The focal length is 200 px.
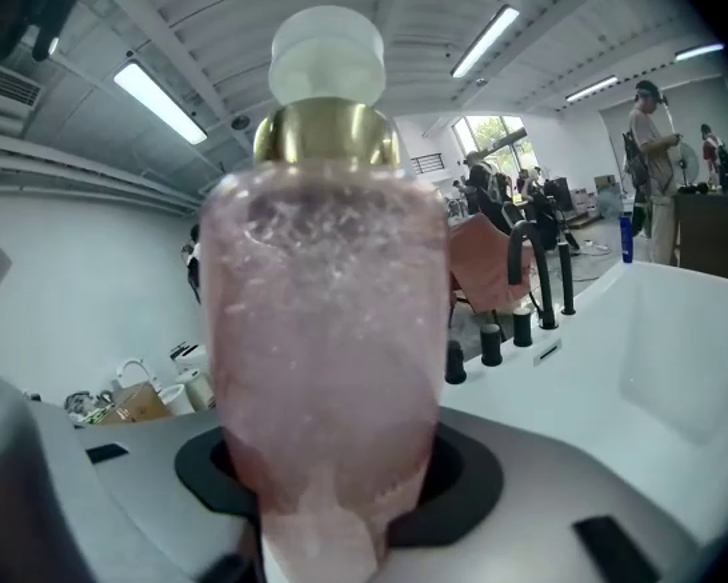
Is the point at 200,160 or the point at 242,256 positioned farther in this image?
the point at 200,160

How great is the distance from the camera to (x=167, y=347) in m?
1.751

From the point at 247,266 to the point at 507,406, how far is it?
0.568 metres

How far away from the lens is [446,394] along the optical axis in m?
0.397

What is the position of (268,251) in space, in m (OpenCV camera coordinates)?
(-0.027, -0.012, 0.054)

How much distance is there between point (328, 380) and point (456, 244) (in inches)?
50.46

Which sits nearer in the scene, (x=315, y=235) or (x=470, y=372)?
(x=315, y=235)

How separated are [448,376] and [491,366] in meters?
0.108

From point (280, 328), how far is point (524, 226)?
0.473 metres

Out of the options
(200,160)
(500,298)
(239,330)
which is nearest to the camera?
(239,330)

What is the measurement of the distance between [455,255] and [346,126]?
1303mm

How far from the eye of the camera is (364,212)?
0.187 ft

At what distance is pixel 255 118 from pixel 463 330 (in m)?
3.384

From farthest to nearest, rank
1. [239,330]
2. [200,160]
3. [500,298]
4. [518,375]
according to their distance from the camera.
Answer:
1. [200,160]
2. [500,298]
3. [518,375]
4. [239,330]

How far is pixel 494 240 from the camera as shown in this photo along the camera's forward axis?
1042 mm

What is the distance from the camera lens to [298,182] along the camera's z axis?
0.177 ft

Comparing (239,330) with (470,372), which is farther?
(470,372)

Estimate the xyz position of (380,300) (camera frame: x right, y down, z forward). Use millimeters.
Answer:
(5, 3, 57)

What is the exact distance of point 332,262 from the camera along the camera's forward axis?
5.6 cm

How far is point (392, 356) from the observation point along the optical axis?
0.189 ft

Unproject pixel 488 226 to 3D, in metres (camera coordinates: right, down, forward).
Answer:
(0.680, -0.354, 0.997)

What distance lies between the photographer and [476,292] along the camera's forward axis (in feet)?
4.059

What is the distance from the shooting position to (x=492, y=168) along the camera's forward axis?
215.0 cm
